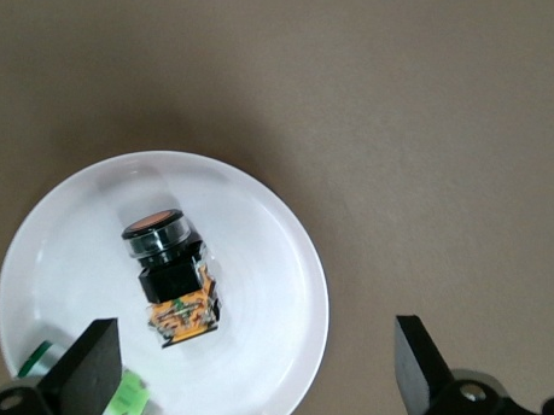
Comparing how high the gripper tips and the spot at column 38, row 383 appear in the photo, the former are higher.
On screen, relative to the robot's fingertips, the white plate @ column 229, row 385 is lower.
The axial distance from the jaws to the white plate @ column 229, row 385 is 10.4 cm.
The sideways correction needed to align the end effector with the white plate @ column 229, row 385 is 2.3 cm to the left.
